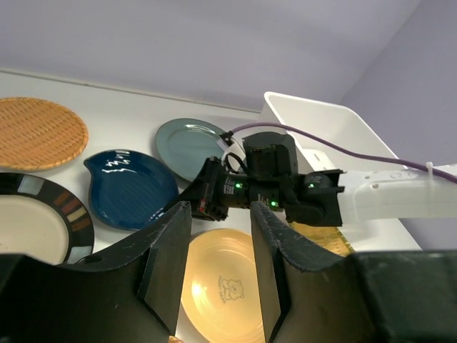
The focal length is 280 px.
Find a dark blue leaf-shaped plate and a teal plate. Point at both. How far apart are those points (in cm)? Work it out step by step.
Dark blue leaf-shaped plate: at (132, 185), depth ≈ 49.4 cm
Teal plate: at (186, 141), depth ≈ 64.8 cm
Gap across the image ≈ 12.1 cm
Depth gap = 64.8 - 49.4 = 15.4 cm
Straight-line distance = sqrt(gap across the image^2 + depth gap^2) = sqrt(12.1^2 + 15.4^2) = 19.6 cm
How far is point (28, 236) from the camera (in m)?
0.373
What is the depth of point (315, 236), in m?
0.590
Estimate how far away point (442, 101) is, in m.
0.749
